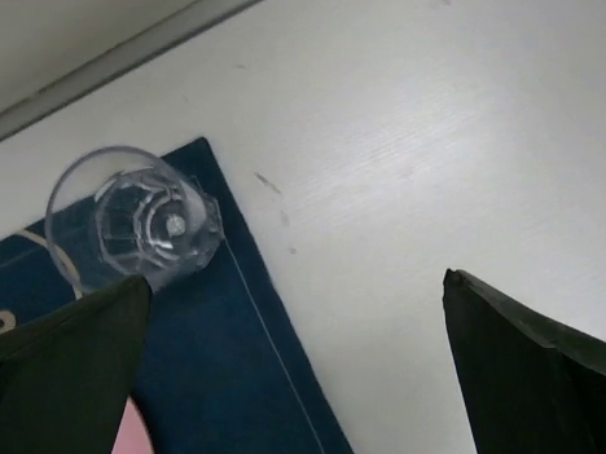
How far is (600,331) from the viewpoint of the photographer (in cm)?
32.5

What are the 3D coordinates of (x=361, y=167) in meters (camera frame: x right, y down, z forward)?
(0.040, -0.041, 0.348)

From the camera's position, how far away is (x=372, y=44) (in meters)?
0.350

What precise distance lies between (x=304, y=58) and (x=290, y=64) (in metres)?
0.011

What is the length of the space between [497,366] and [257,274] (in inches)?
10.12

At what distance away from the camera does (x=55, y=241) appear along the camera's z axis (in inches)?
14.67

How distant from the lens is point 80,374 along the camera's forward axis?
0.353 feet

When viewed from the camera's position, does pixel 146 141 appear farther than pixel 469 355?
Yes

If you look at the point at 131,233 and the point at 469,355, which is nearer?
the point at 469,355

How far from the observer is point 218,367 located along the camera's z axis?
354 millimetres

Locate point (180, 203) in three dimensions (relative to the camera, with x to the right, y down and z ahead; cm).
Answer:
(-8.6, -1.7, 36.2)

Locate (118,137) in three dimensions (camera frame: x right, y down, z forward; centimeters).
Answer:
(-13.3, -6.5, 37.1)

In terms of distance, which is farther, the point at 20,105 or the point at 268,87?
the point at 20,105

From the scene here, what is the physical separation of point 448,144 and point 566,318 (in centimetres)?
13.7

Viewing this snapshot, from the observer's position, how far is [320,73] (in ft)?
1.161

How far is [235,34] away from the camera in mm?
362

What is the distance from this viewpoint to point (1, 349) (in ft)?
0.297

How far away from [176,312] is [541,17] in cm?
32.1

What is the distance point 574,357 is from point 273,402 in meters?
0.291

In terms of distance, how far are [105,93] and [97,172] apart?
58 mm

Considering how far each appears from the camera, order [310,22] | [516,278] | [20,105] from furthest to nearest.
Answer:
[20,105] → [310,22] → [516,278]

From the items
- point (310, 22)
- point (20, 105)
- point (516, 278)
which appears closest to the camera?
point (516, 278)

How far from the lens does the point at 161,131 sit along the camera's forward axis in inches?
14.44
